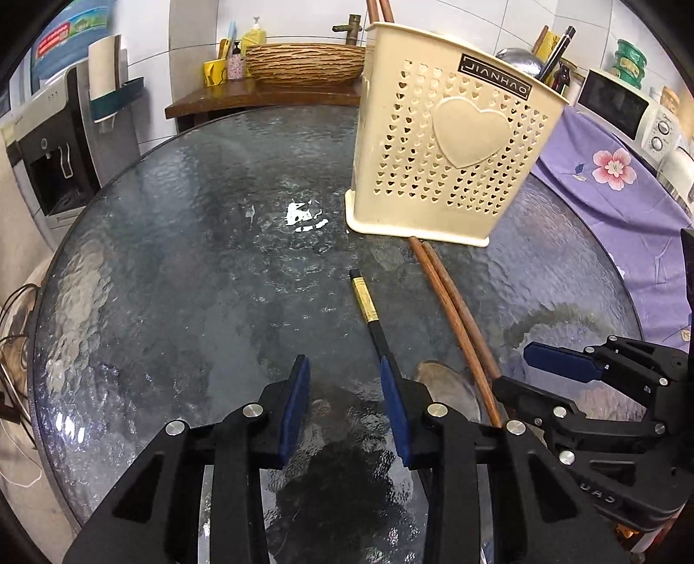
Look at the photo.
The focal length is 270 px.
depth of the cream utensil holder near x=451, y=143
Depth: 0.141m.
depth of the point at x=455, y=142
Depth: 0.139m.
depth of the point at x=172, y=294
Depth: 0.151m.
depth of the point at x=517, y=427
Depth: 0.063m.
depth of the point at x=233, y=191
Depth: 0.227m.
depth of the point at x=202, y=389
Depth: 0.120m.
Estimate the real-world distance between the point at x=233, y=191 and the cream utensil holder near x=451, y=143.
I get 0.195m.
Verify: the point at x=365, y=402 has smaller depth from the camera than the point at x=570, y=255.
yep
